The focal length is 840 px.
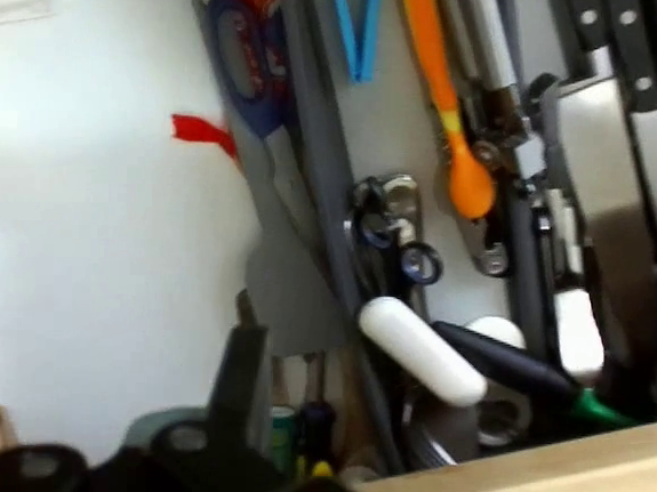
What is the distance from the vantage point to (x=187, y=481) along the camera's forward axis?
0.347 feet

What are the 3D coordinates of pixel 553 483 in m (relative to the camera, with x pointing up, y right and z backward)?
(-0.110, 0.104, -0.386)

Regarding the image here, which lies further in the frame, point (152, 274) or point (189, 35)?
point (152, 274)

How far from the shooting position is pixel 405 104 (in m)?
0.47

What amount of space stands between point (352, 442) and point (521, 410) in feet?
0.34

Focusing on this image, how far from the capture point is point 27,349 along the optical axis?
0.54 metres

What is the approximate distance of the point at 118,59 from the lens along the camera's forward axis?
18.38 inches

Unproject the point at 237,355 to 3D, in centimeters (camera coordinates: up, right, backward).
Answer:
(-1.9, -1.6, -14.3)

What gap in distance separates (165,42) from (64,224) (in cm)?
12.9

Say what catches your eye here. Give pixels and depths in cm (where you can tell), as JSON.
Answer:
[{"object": "dark grey tray", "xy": [385, 135], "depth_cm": 47.3}, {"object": "slim orange utensil", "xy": [426, 26]}]

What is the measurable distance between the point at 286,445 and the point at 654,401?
216 millimetres

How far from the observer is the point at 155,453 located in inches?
4.42

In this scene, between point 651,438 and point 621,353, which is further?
point 621,353

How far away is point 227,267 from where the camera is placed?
1.715 feet

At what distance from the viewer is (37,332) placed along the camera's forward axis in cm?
53.9

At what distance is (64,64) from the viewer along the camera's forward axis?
46.7 cm

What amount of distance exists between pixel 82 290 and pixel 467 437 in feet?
0.83

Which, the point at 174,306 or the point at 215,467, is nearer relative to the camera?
the point at 215,467
